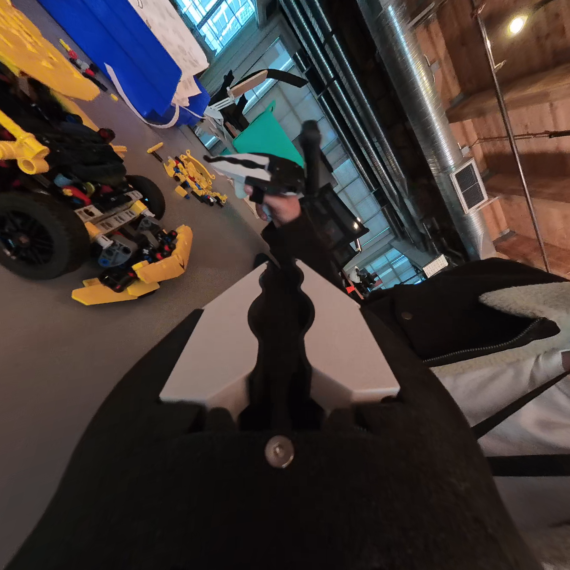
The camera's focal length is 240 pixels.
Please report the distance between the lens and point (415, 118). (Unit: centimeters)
322.2 centimeters.

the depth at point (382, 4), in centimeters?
247.3 centimeters.

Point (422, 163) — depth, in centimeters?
467.0 centimeters.

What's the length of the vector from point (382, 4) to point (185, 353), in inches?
154.3 inches.

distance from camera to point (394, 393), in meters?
0.065 meters.

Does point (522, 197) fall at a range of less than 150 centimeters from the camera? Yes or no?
No.

